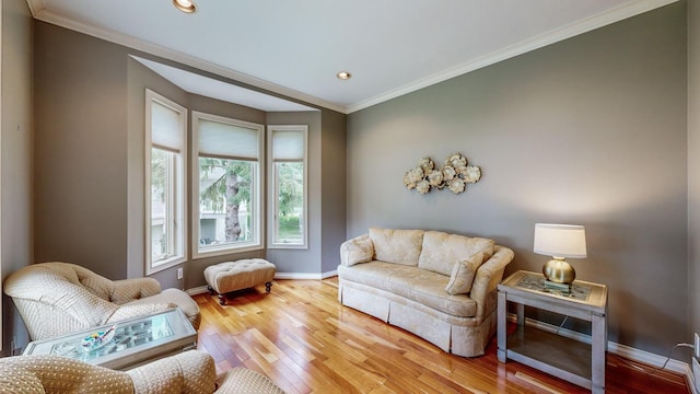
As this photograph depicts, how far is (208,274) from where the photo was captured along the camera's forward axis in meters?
3.34

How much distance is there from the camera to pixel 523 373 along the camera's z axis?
200cm

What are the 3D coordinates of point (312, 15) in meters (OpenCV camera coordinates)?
(-0.32, -1.52, 2.24)

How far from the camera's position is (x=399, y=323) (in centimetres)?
266

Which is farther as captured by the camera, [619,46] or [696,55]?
[619,46]

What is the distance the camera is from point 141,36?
252 cm

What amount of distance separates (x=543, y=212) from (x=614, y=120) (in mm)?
924

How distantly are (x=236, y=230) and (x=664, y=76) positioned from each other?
187 inches

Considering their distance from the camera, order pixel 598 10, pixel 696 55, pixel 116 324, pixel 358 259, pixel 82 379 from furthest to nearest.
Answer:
pixel 358 259
pixel 598 10
pixel 696 55
pixel 116 324
pixel 82 379

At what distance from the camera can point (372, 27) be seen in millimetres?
2389

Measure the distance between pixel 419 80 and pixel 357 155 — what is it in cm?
148

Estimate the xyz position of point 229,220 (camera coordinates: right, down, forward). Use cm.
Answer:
(-177, 34, 392)

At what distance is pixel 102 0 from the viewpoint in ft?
6.75

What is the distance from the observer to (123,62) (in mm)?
2525

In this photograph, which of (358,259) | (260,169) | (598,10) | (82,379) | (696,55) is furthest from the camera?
(260,169)

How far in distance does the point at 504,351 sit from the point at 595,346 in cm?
59

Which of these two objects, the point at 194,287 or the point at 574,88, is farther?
the point at 194,287

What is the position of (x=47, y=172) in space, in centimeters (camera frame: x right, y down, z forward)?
(-245, -20, 216)

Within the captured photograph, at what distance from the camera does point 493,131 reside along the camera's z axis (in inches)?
114

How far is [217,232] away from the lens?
3.81m

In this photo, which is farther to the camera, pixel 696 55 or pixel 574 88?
pixel 574 88

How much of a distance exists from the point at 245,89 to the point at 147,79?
993 millimetres

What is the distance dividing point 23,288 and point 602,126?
4265mm
